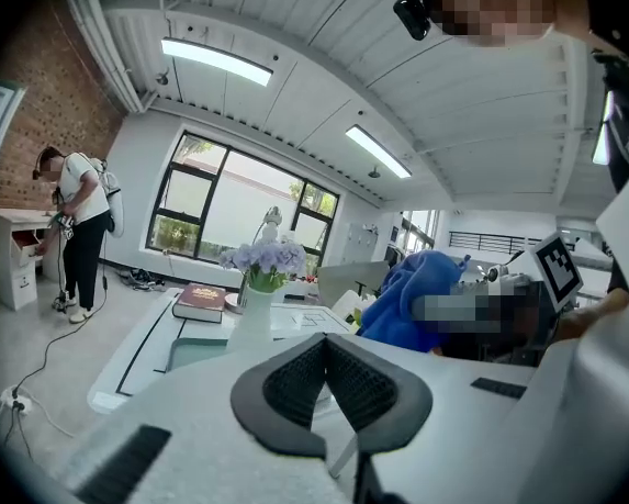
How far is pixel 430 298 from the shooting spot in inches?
4.97

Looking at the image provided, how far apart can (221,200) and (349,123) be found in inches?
94.32

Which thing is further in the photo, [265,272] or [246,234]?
[246,234]

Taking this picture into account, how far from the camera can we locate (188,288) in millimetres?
548

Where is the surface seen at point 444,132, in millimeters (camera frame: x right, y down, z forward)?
(1518, -1441, 1388)

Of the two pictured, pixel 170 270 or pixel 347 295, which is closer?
pixel 347 295

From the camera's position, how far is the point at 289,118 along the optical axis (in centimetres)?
203.5

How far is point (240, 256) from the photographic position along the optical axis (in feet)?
1.004

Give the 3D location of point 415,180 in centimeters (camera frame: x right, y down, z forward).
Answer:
(189.6, -136.5, 268.2)

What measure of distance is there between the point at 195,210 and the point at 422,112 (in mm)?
3515

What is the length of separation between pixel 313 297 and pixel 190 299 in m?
2.795

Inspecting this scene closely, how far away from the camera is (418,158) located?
1854 millimetres

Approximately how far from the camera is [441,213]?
459.3 centimetres

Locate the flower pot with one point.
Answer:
(256, 308)

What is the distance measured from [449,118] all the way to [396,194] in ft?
7.963

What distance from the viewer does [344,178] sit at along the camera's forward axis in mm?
3406

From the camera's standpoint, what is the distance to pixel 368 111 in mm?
1574

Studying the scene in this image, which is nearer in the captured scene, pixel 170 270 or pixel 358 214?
pixel 170 270
